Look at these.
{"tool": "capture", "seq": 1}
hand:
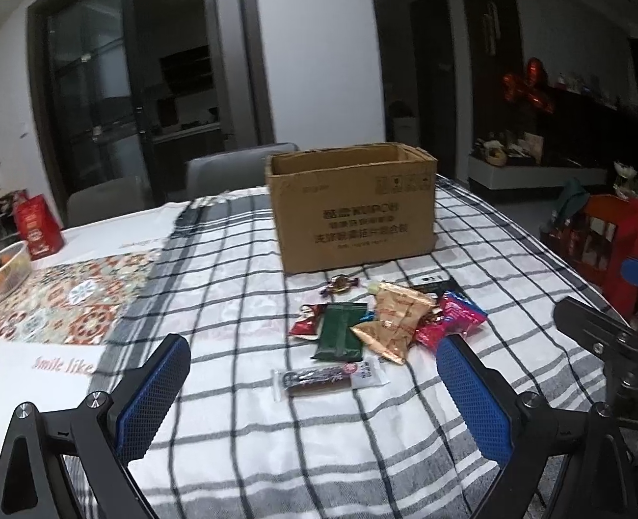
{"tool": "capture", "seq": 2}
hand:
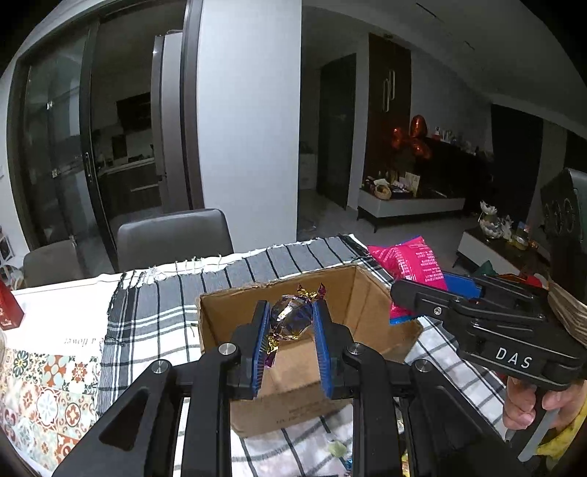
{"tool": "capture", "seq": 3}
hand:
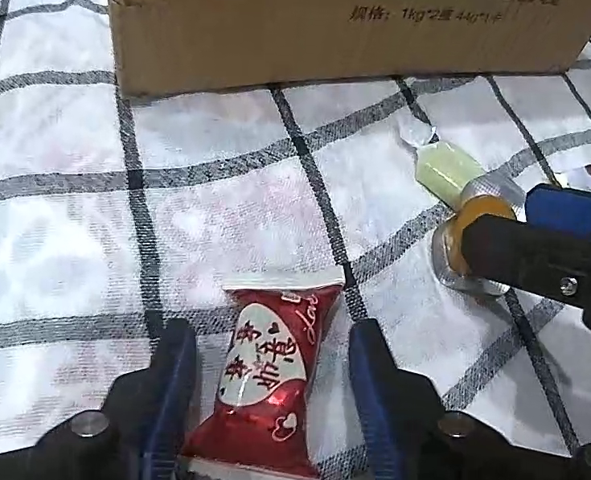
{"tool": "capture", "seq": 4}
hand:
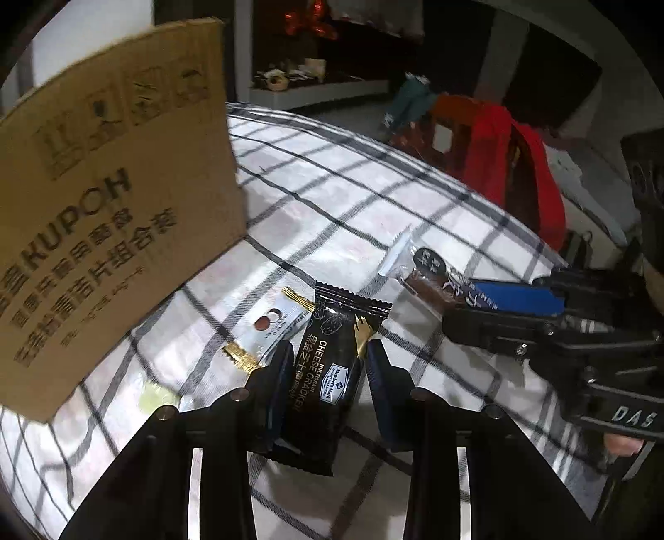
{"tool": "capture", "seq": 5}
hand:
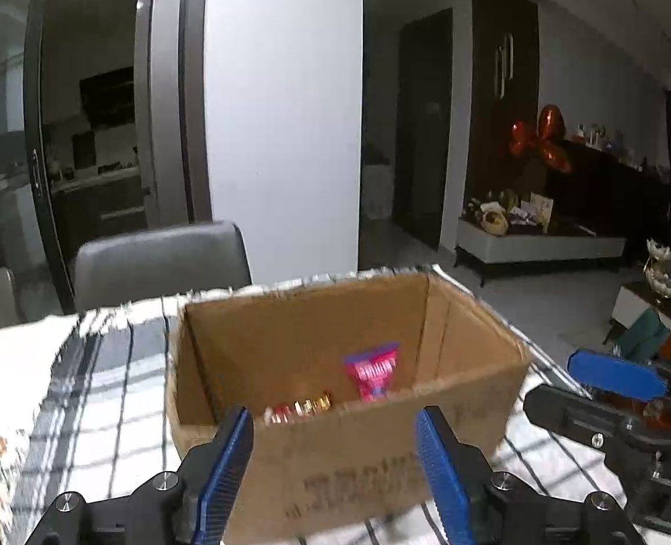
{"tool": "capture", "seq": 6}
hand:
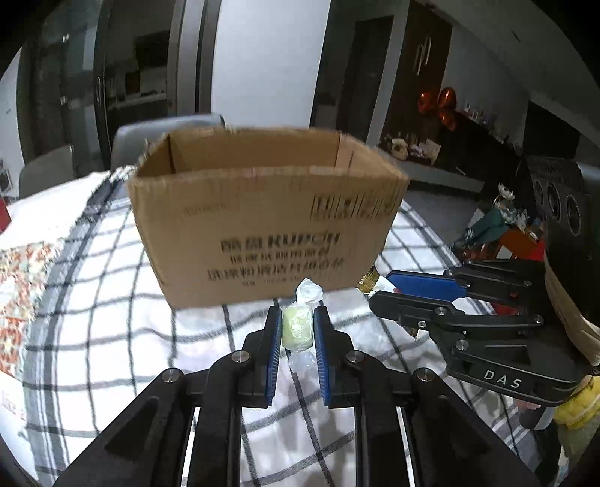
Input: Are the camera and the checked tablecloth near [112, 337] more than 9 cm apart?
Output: yes
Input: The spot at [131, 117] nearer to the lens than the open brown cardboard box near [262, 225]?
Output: no
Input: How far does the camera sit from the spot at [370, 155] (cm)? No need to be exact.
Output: 23 cm
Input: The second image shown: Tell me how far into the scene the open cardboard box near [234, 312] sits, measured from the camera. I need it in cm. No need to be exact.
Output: 28 cm
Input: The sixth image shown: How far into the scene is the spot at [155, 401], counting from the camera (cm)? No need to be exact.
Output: 5 cm
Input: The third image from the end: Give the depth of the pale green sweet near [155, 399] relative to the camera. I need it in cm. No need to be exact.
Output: 11 cm
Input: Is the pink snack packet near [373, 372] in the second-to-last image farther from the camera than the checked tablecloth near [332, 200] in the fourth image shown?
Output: yes
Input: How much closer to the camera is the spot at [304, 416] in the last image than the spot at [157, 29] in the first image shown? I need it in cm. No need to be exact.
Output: 230 cm
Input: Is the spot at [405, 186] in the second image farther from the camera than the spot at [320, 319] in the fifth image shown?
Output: yes
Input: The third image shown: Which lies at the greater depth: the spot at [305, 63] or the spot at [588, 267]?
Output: the spot at [305, 63]
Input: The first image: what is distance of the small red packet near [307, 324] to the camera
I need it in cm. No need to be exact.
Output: 33 cm
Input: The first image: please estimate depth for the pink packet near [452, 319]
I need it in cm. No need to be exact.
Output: 29 cm
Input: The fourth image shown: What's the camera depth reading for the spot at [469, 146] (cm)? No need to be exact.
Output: 43 cm
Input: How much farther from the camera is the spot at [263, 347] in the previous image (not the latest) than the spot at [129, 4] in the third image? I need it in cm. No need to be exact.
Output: 17 cm
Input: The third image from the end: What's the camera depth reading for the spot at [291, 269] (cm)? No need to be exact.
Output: 17 cm
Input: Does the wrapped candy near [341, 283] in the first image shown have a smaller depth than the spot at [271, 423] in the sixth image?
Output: no
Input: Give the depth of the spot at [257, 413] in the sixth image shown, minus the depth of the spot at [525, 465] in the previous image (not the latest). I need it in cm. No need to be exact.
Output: -12 cm
